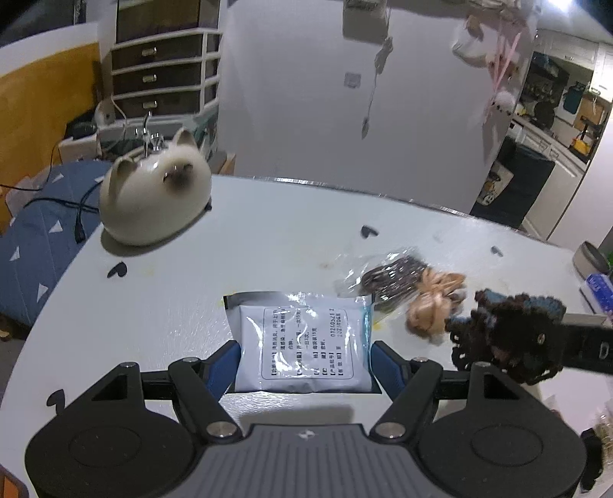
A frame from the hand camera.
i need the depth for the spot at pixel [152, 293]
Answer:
29.9 cm.
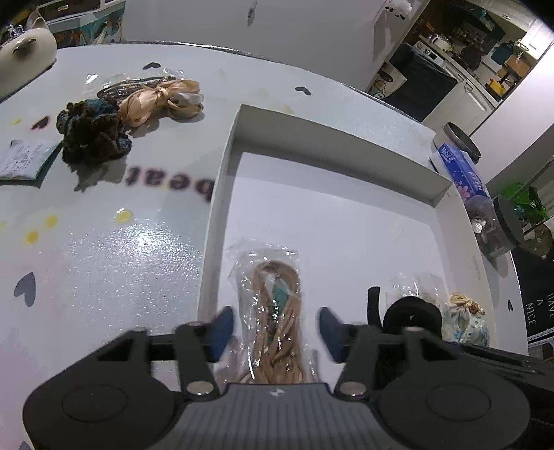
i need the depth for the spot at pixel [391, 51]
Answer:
77.3 cm.
